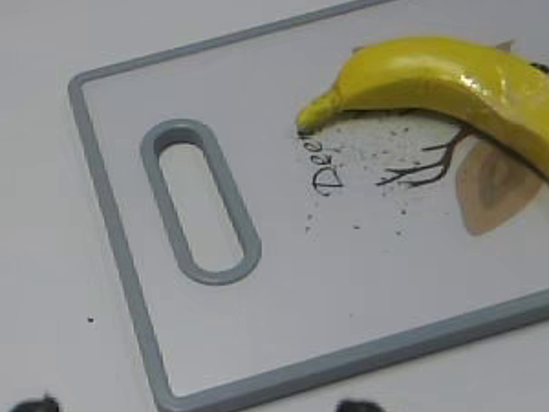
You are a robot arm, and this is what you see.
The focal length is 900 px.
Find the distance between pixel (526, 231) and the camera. ~41.4 centimeters
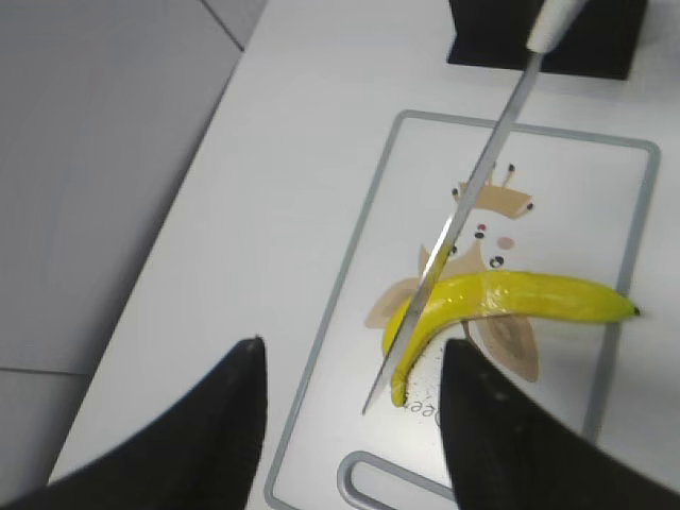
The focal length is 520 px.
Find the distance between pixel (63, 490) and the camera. ~6.4 centimeters
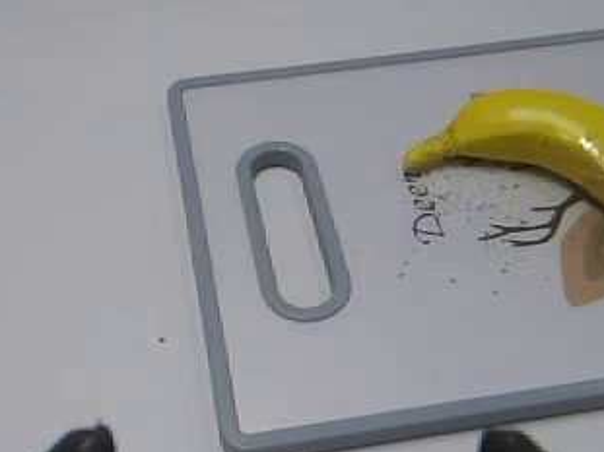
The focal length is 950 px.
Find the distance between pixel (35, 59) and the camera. ~52.3 centimeters
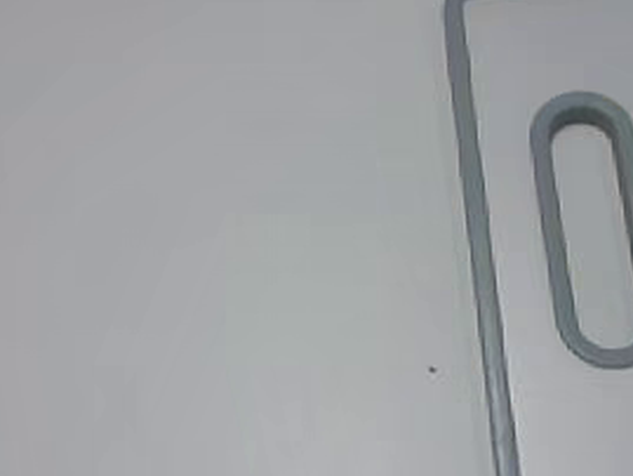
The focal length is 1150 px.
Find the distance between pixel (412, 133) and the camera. ~44.8 centimeters
